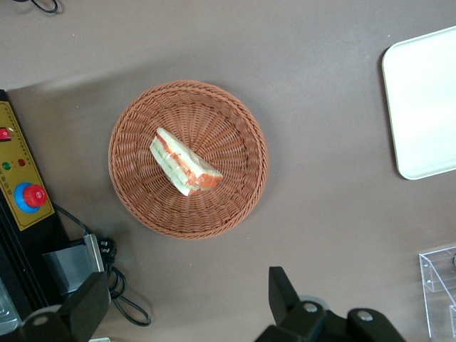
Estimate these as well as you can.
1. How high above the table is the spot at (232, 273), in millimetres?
approx. 0 mm
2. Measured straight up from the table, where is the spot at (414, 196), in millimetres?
approx. 0 mm
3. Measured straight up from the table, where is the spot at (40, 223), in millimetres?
approx. 66 mm
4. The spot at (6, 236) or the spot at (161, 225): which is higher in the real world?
the spot at (6, 236)
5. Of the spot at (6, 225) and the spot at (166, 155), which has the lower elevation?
the spot at (166, 155)
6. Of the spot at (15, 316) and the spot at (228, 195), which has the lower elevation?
the spot at (228, 195)
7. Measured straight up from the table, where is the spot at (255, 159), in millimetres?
approx. 32 mm
